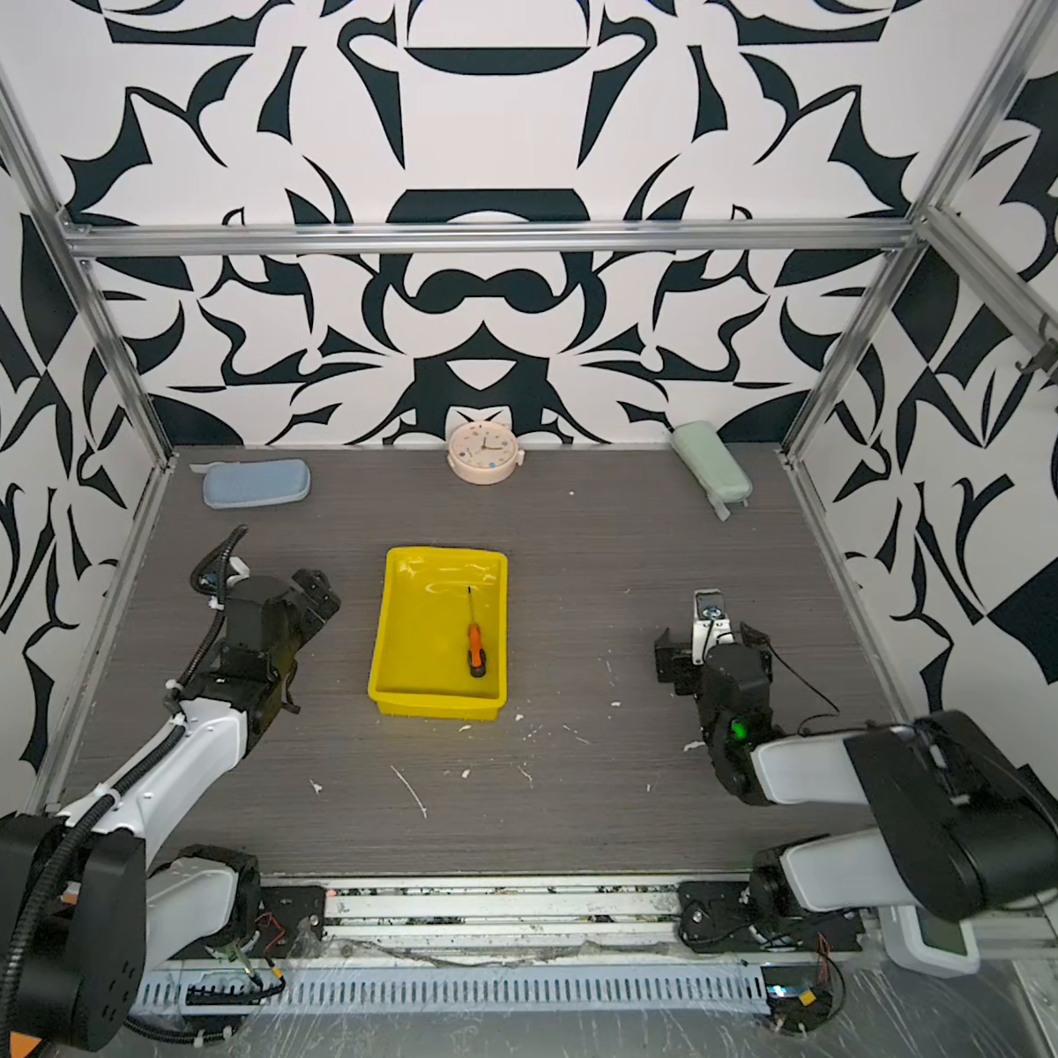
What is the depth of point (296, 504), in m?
1.14
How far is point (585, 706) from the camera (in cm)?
92.1
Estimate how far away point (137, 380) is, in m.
1.15
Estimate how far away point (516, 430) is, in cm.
125.0
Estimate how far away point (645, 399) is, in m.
1.20
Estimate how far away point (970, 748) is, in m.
0.48
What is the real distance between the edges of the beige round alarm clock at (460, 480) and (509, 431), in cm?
13.5
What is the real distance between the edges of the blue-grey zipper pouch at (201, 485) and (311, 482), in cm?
19.0
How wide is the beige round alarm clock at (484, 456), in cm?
13.2
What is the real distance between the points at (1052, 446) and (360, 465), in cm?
95.9
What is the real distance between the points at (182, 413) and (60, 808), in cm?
88.5
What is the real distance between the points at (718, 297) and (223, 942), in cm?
108.3
